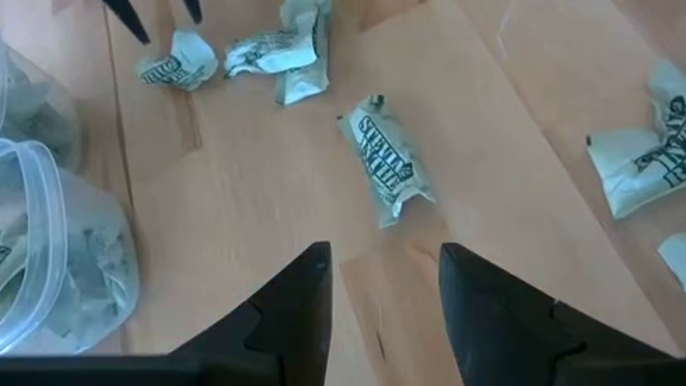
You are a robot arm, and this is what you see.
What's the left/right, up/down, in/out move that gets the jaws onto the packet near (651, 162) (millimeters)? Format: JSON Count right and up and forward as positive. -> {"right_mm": 82, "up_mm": 15, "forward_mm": 33}
